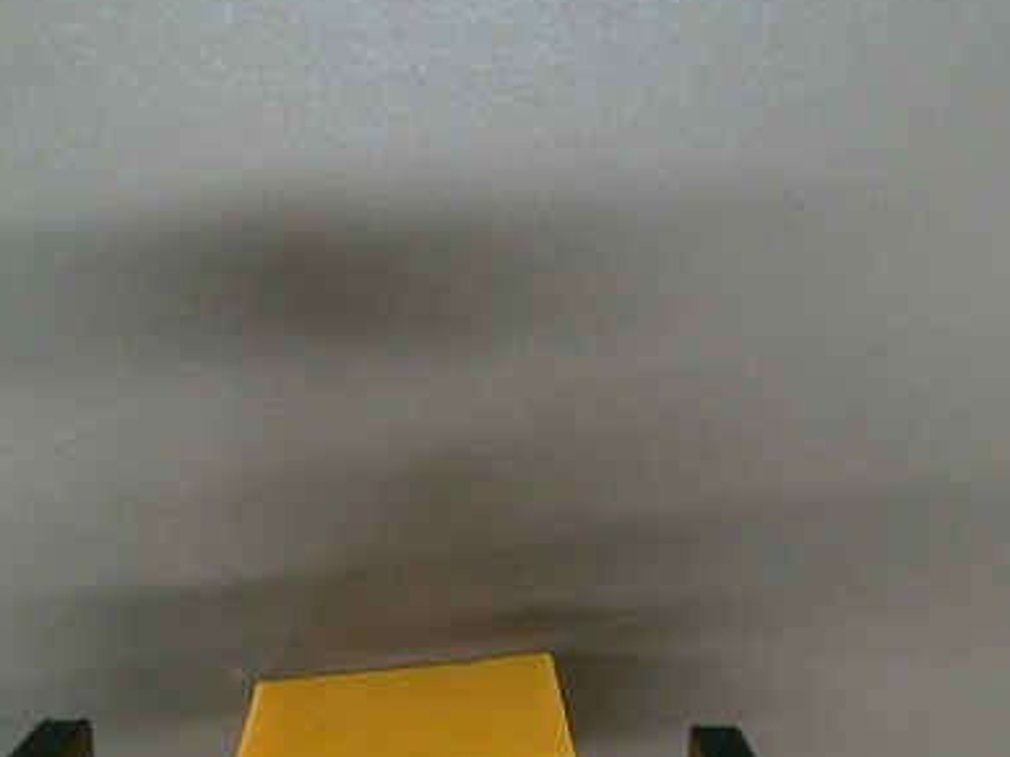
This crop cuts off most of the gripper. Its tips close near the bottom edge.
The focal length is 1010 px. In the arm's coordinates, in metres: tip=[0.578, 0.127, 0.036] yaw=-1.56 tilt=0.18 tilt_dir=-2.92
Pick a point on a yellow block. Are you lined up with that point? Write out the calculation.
Yellow block: at (399, 745)
Spot straight below the gripper: (399, 615)
Gap right in the picture ≈ 0.000 m
Gap up in the picture ≈ -0.012 m
Picture right, in the arm's axes = (cos(yaw), sin(yaw)) = (cos(-1.56), sin(-1.56)) = (0.011, -1.000)
Picture up, in the arm's axes = (-sin(yaw), cos(yaw)) = (1.000, 0.011)
Move = gap right * picture right + gap up * picture up = 0.000 * (0.011, -1.000) + (-0.012) * (1.000, 0.011) = (-0.012, 0.000) m
New position = tip + move = (0.578, 0.127) + (-0.012, 0.000) = (0.566, 0.127) m
Distance to move = sqrt((-0.012)^2 + 0.000^2) = 0.012 m
Lined up (within 0.02 m)? 0.012 < 0.02, so yes
